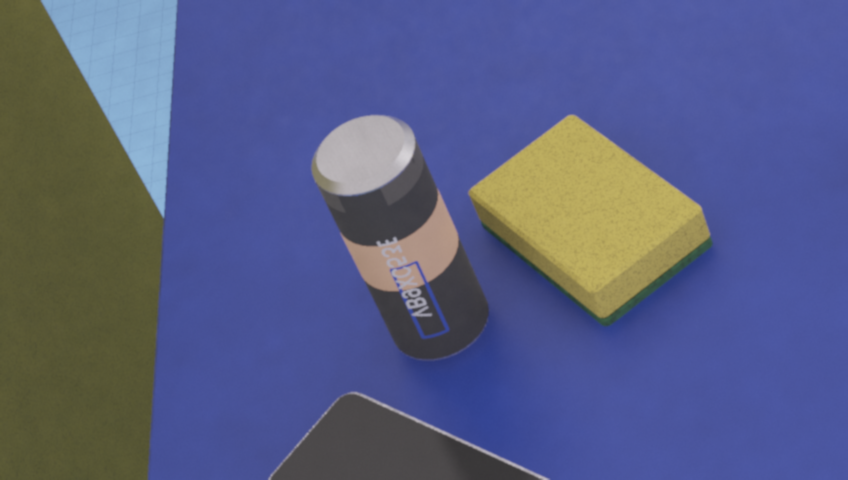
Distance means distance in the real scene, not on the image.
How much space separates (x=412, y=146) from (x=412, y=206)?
1.16 inches

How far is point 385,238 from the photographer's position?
115.6 cm

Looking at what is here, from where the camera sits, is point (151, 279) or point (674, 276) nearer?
point (674, 276)

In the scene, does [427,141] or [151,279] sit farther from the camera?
[151,279]

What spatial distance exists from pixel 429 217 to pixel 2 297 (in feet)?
2.14

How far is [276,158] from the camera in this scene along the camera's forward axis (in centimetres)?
137.3

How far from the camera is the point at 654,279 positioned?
1.21 meters

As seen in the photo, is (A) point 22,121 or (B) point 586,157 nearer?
(B) point 586,157

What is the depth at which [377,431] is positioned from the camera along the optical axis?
3.916 feet

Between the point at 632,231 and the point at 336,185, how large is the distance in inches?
6.40

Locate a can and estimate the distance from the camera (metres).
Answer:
(401, 236), 1.157 metres

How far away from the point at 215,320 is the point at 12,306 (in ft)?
1.61

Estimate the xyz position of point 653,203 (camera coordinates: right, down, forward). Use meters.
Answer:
(0.117, -0.019, 1.212)

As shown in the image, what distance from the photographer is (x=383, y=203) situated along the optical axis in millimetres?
1140

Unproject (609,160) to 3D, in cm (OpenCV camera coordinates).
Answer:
(9.7, -4.2, 124.3)

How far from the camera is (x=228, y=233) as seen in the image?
1342 mm

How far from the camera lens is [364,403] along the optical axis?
1.21 meters

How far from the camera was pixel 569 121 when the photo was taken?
1273 millimetres
